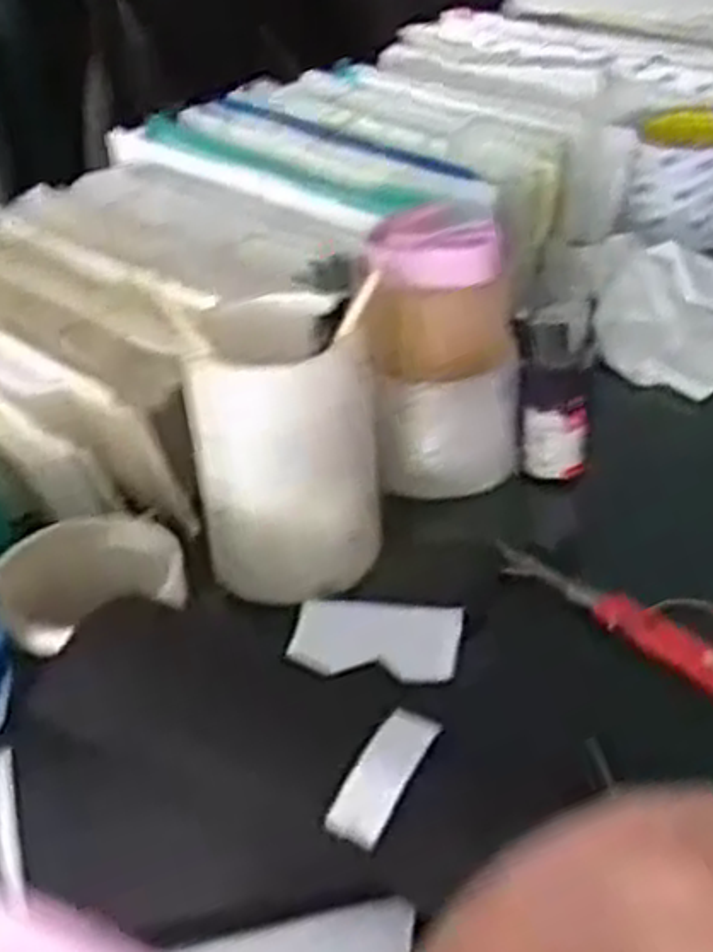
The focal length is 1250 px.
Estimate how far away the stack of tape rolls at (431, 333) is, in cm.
68.5
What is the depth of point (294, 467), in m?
0.580
